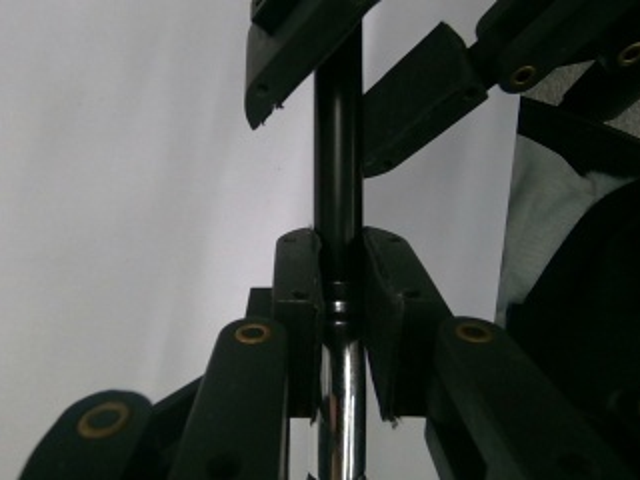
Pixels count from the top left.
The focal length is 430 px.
Question: Point to a metal shaft. (Use none if it's out of view.)
Answer: [341, 399]

Question: Let me know the depth of the surface at [323, 435]. Use cm. No need to be exact.
Answer: About 9 centimetres.

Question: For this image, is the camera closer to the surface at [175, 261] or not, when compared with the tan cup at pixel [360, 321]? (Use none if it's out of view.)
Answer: none

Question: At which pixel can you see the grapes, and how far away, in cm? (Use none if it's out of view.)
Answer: none

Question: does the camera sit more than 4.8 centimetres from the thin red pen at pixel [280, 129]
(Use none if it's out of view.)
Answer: none

